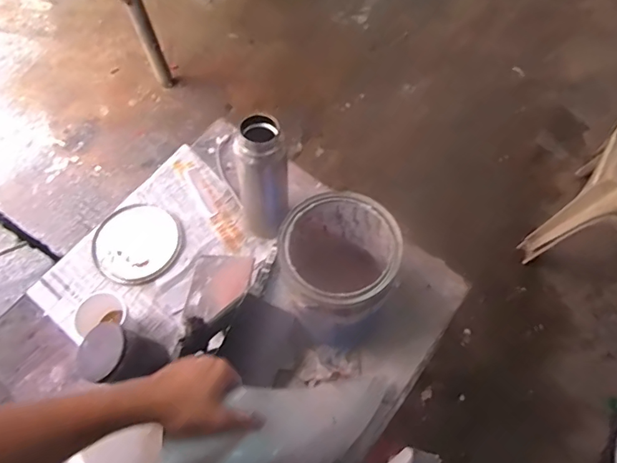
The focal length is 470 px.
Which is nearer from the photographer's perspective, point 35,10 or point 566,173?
point 566,173

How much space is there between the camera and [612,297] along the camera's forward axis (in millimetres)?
1516

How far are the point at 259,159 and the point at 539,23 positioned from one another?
6.432 feet

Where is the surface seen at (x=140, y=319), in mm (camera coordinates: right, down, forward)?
(-283, 149, 802)

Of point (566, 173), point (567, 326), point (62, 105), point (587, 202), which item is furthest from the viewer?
point (62, 105)

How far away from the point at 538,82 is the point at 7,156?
2203mm

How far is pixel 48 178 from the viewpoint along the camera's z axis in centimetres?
179.9

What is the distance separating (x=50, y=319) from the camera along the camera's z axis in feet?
2.66

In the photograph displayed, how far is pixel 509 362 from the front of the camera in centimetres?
148.2

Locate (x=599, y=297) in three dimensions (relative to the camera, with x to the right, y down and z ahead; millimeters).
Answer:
(965, 218, 1526)

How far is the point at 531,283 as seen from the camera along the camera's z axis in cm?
157.7

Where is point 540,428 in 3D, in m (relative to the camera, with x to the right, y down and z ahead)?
(0.702, 0.597, 1.398)

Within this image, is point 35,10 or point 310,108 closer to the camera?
point 310,108

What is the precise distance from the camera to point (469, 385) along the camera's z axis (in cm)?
145.5

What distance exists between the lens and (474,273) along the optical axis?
62.65 inches

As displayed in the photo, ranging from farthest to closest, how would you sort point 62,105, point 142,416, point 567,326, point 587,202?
point 62,105
point 567,326
point 587,202
point 142,416

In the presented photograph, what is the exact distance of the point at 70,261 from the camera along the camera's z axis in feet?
2.80

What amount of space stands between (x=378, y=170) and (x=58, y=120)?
129.9cm

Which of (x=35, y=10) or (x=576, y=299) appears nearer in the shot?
(x=576, y=299)

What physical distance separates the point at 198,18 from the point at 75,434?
2.08m

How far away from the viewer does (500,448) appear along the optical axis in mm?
1381

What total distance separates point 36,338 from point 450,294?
701mm

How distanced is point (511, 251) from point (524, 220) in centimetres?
14.6
